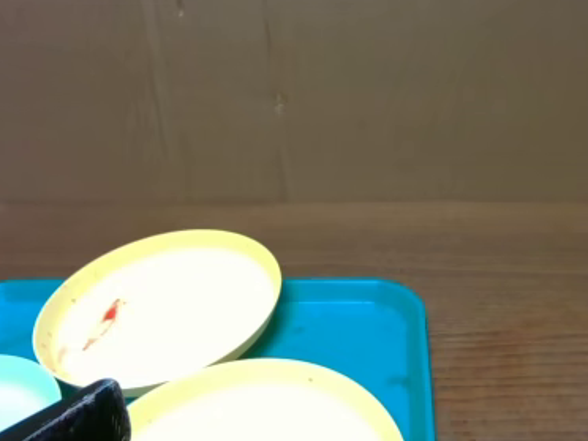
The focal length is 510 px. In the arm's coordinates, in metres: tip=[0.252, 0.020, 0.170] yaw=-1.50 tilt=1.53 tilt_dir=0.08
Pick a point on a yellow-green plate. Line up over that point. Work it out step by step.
Yellow-green plate: pixel (158, 312)
Spot straight below the gripper: below the picture
Error right in the picture ≈ -0.185 m
Error up in the picture ≈ 0.273 m
Picture right, in the arm's axes = (cos(yaw), sin(yaw)) = (cos(-1.50), sin(-1.50)) = (0.071, -0.997)
Picture up, in the arm's axes = (-sin(yaw), cos(yaw)) = (0.997, 0.071)
Move = error right × picture right + error up × picture up = -0.185 × (0.071, -0.997) + 0.273 × (0.997, 0.071) = (0.259, 0.204) m
Goal = tip + move = (0.252, 0.020) + (0.259, 0.204) = (0.511, 0.224) m
Length of the move = √(0.259² + 0.204²) = 0.330 m
Lined up before the move (within 0.02 m)? 0.330 ≥ 0.02, so no
